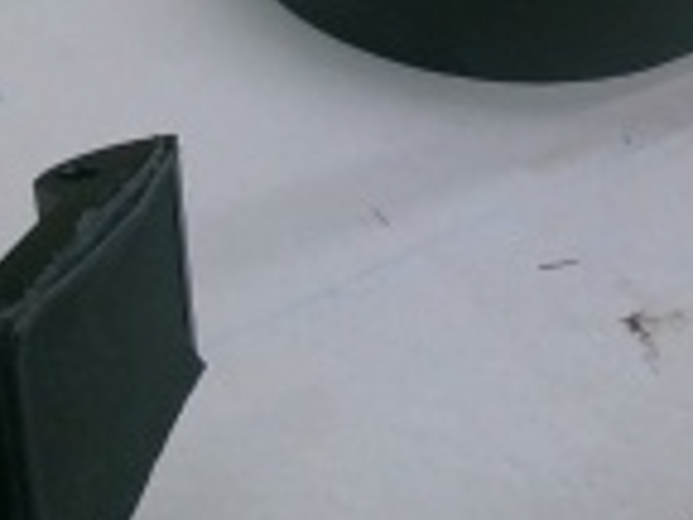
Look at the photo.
farther from camera: the spot at pixel (x=464, y=459) or the spot at pixel (x=103, y=315)?
The spot at pixel (x=464, y=459).

farther from camera: the spot at pixel (x=584, y=517) or the spot at pixel (x=21, y=113)?
The spot at pixel (x=21, y=113).

farther from camera: the spot at pixel (x=690, y=50) or the spot at pixel (x=517, y=455)?
The spot at pixel (x=690, y=50).

How far off is the spot at pixel (x=464, y=459) from the spot at pixel (x=517, y=455), in cm?
0.9 cm.

Estimate the camera's range to the spot at pixel (x=84, y=233). Report lengths in cm.
8.6 cm.

From the spot at pixel (x=84, y=233), how far is the spot at pixel (x=690, y=50), in cm?
21.9 cm.

